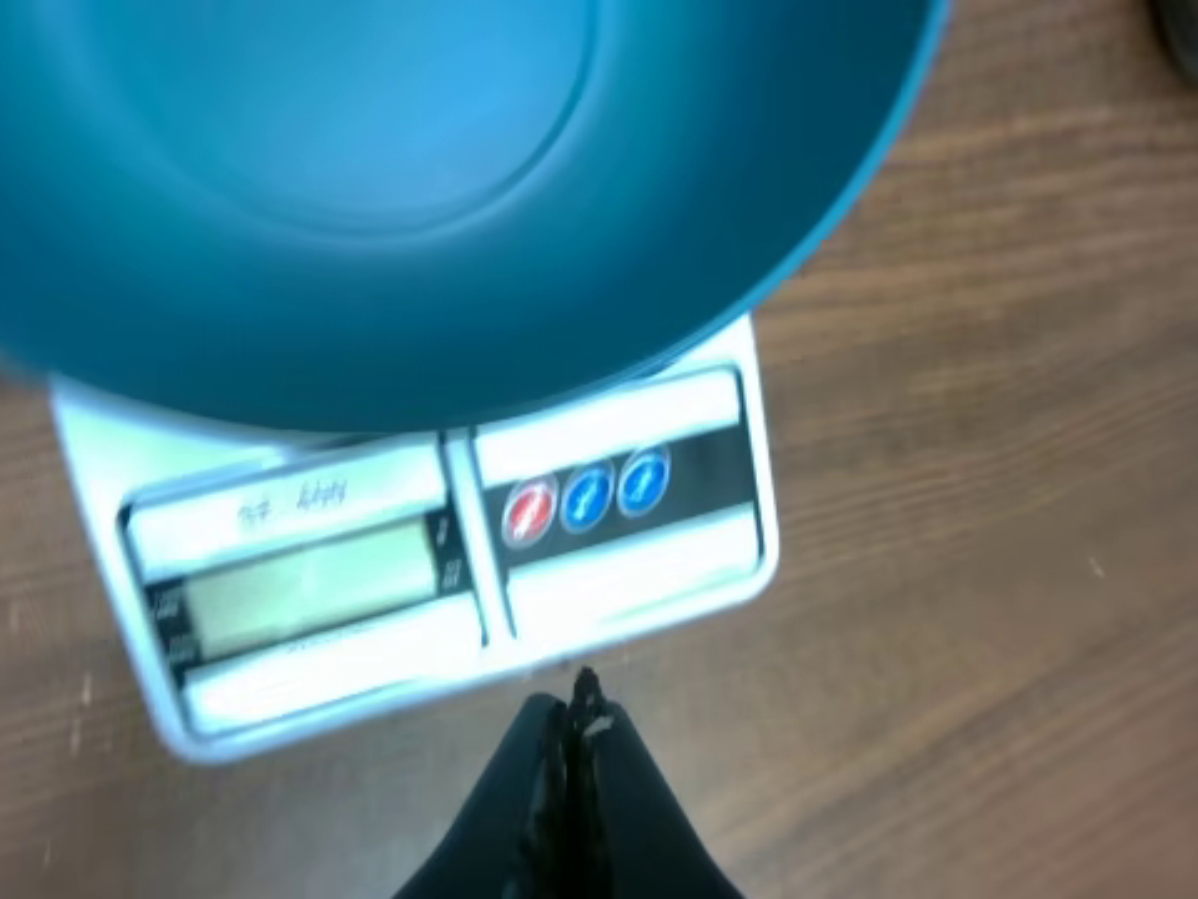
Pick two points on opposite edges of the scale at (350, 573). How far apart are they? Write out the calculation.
Physical size ≈ 15.2 cm
Opposite edges: (104, 576), (775, 512)
Size in pixels = √((775 - 104)² + (576 - 512)²) = 674 px
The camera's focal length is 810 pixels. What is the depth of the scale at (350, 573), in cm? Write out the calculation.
Depth = focal length × physical size / size in pixels = 810 × 15.2 / 674 = 18.3 cm
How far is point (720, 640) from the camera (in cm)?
22.2
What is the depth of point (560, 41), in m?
0.16
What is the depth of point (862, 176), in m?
0.11
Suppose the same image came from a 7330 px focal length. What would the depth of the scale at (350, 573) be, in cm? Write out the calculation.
Depth = focal length × physical size / size in pixels = 7330 × 15.2 / 674 = 165.3 cm
